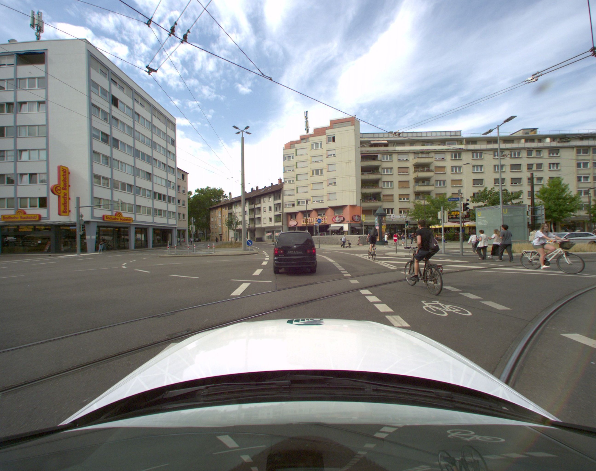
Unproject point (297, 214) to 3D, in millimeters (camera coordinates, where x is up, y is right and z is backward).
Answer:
(4559, -1031, -52210)

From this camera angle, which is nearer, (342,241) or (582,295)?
(582,295)

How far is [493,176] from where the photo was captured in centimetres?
4506

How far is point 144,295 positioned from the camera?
5.91 metres

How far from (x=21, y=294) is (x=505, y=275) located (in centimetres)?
1472

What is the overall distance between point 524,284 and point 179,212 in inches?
2003

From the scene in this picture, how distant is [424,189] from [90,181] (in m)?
52.1

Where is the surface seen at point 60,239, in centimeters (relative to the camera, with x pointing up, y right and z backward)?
(-64, -2950, -2721)

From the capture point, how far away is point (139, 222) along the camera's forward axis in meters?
34.1

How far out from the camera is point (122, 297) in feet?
18.7

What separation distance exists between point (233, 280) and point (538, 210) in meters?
34.9

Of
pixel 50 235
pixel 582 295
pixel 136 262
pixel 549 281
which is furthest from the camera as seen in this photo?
pixel 50 235

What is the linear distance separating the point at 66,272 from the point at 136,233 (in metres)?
36.5

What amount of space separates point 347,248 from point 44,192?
36342mm

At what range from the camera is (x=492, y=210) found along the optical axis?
24.9m

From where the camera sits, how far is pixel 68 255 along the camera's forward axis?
74.7 feet

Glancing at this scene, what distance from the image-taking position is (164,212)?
134 feet

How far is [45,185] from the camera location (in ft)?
86.3

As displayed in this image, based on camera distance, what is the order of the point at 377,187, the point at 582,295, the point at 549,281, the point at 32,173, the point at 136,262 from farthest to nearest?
the point at 377,187 > the point at 32,173 > the point at 136,262 > the point at 549,281 > the point at 582,295

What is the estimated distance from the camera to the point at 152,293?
6.17 metres

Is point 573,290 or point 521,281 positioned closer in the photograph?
point 573,290

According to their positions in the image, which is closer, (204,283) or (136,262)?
(204,283)

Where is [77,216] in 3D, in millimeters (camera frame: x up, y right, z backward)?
(2060, -26478, -26228)
